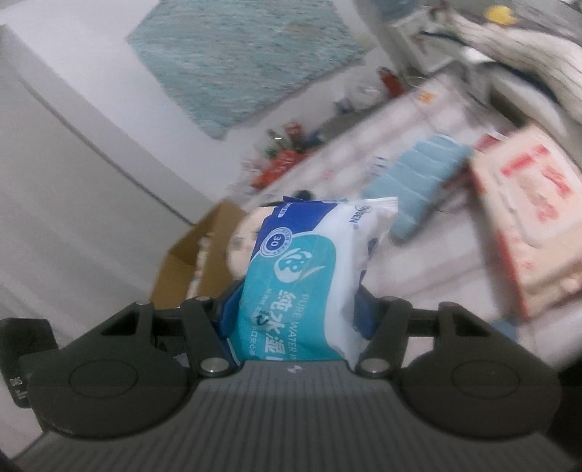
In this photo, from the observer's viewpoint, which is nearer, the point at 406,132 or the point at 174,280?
the point at 406,132

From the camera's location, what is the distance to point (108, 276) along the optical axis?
1.183 meters

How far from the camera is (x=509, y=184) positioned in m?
0.200

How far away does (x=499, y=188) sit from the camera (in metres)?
0.211

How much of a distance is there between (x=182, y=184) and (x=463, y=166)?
1.600 m

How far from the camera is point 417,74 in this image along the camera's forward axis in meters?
1.385

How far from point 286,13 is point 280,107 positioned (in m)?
0.684

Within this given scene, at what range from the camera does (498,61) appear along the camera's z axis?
0.233 metres

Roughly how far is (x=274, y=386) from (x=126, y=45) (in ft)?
7.493

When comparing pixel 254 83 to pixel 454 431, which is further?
pixel 254 83

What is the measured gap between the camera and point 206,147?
1844 mm

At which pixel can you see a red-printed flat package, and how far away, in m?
(524, 218), 0.175 m

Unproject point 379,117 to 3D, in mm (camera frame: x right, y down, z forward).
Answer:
(178, -222, 524)

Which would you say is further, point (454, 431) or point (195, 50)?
point (195, 50)

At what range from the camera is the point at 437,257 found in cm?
28.2

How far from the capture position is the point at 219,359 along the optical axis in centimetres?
6.1

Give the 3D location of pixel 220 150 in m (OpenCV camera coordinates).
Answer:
(-0.558, -0.552, 1.960)

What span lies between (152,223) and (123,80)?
1.039 metres
